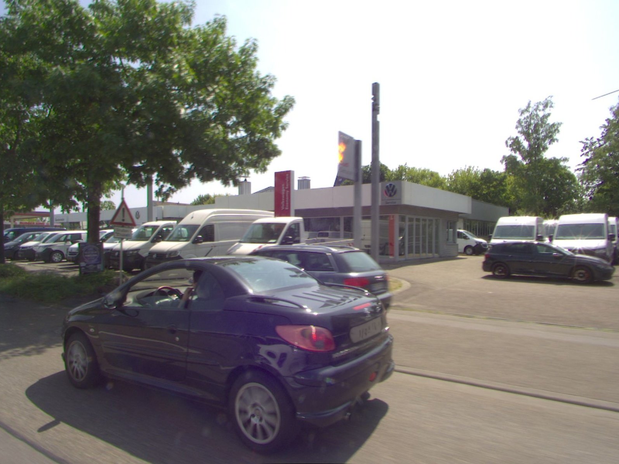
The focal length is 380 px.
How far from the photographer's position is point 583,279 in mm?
13564

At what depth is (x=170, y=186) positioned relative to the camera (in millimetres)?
11481

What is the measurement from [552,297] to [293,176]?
11.3 metres

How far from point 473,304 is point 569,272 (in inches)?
258

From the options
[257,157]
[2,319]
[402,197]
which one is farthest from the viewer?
[402,197]

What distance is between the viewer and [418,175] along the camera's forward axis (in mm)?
69020

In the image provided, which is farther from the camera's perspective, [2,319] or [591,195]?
[591,195]

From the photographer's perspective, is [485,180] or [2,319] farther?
[485,180]

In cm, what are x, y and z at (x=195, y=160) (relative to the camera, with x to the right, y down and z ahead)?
(-271, -163, 898)

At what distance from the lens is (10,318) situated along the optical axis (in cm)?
787

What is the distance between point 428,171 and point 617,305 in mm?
64120

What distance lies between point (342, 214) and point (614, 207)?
117ft

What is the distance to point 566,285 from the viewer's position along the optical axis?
1356cm

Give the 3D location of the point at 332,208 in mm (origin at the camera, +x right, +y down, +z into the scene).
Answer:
(1419, -1358, 23264)

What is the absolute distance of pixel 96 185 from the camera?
37.9 ft

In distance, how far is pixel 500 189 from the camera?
62853mm

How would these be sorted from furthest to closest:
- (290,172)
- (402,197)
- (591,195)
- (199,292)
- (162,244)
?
(591,195) > (402,197) > (290,172) > (162,244) > (199,292)

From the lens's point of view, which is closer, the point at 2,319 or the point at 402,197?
the point at 2,319

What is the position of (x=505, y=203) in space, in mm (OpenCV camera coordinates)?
(34313, -4718, 67015)

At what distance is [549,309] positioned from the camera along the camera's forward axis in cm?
913

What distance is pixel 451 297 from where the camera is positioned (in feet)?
35.6

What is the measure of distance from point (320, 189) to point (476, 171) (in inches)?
1914

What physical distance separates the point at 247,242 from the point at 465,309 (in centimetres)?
718
